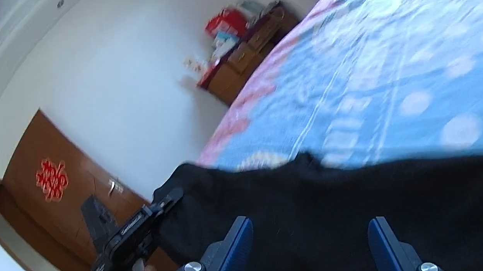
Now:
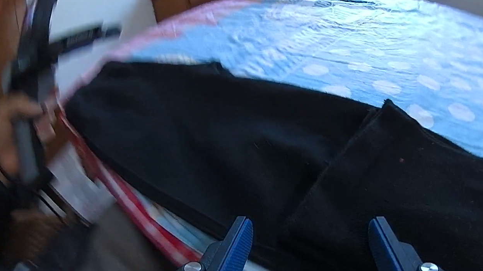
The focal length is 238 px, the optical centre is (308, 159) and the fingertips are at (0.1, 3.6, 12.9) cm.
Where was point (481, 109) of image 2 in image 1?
out of view
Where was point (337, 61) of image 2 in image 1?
[428, 73]
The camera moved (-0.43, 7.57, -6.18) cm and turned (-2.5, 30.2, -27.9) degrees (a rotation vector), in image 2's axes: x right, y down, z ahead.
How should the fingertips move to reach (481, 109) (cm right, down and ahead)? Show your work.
In image 1: out of view, so can't triangulate
Estimated depth ≈ 21.4 cm
Right of the camera ≈ 19.6 cm
Down from the camera ≈ -5.6 cm
Offset = (right, down, depth) - fingertips = (19.6, -5.6, 21.4) - (0.1, 3.6, 12.9) = (19.5, -9.2, 8.5) cm
Would the fingertips close on that exact spot? no
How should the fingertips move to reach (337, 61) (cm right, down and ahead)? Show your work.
In image 1: (428, 73)
Lens distortion: too large to triangulate
Estimated depth ≈ 29.5 cm
Right of the camera ≈ 3.7 cm
Down from the camera ≈ -13.0 cm
Offset = (right, down, depth) - fingertips = (3.7, -13.0, 29.5) - (0.1, 3.6, 12.9) = (3.6, -16.6, 16.6) cm
Would the fingertips close on that exact spot? no
